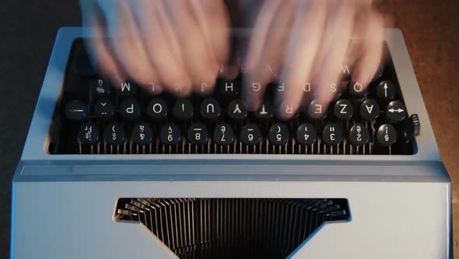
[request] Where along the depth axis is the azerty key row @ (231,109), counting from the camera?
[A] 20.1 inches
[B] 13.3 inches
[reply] [A] 20.1 inches
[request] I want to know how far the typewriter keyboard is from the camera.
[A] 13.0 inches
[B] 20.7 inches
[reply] [B] 20.7 inches
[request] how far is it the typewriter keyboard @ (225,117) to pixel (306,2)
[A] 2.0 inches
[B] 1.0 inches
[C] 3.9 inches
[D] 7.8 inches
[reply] [C] 3.9 inches
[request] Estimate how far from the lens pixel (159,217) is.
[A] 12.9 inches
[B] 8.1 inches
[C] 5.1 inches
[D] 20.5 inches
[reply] [D] 20.5 inches
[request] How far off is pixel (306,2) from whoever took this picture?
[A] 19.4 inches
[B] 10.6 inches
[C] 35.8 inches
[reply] [A] 19.4 inches
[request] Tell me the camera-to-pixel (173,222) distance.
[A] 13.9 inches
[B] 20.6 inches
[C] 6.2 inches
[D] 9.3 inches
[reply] [B] 20.6 inches
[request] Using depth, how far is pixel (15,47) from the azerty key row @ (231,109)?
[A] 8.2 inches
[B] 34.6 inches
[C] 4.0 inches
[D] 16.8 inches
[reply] [A] 8.2 inches
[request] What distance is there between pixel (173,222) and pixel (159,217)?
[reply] 0.4 inches
